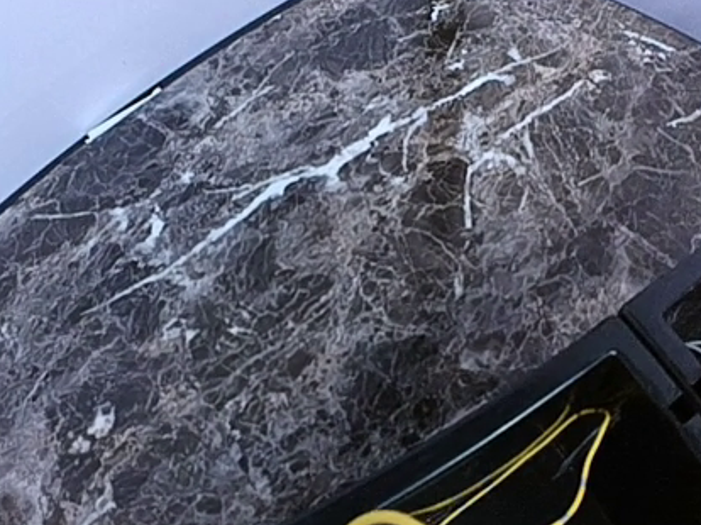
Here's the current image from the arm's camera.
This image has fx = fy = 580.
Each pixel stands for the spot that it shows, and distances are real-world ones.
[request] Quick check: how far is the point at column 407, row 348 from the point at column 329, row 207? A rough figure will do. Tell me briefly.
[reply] Roughly 87 mm in a straight line.
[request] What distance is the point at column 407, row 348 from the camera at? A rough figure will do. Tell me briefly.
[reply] Estimated at 244 mm.
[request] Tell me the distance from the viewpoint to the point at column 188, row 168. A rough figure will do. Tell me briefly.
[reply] I'd say 318 mm.
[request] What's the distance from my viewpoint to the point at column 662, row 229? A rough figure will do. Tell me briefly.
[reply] Estimated at 268 mm.
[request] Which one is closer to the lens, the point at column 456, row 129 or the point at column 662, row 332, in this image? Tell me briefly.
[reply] Pretty sure it's the point at column 662, row 332.
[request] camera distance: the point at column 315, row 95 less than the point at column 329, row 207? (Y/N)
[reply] N.
